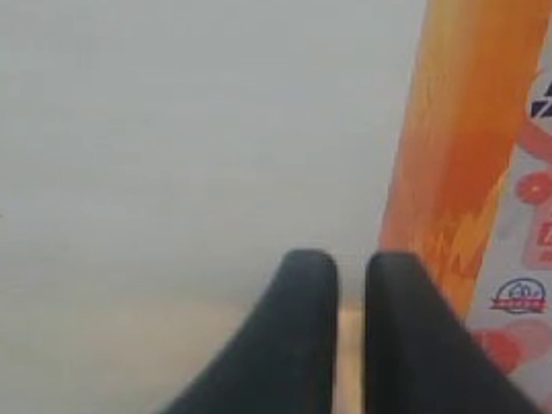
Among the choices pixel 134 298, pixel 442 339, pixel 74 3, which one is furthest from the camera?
pixel 74 3

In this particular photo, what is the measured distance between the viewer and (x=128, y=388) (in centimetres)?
35.3

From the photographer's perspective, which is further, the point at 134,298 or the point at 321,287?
the point at 134,298

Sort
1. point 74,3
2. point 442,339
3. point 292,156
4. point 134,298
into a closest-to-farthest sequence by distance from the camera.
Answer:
point 442,339 → point 134,298 → point 292,156 → point 74,3

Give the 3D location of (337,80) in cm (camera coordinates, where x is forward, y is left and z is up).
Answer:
(51.0, -3.1, 6.4)

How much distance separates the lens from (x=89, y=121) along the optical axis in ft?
1.535

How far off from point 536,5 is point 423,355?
0.150 meters

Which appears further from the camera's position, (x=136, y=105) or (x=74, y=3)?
(x=74, y=3)

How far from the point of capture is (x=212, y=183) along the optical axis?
1.439ft

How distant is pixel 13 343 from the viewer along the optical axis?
1.197ft

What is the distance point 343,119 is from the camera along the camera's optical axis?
484 millimetres

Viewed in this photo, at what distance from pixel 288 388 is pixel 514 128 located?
0.560ft

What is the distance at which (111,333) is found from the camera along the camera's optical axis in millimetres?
370

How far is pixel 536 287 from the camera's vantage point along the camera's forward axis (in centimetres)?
27.6

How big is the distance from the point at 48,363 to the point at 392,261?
26.5 centimetres

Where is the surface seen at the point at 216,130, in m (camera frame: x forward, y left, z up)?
(0.469, 0.027, 0.036)

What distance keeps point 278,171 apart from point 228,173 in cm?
2.2

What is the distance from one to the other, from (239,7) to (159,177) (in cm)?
16.0

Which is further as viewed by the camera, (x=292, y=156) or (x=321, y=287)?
(x=292, y=156)

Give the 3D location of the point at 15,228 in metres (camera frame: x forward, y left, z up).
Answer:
(0.409, 0.101, -0.007)

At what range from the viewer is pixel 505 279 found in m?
0.275

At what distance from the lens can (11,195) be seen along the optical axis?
0.424 m

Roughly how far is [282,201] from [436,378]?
13.60 inches
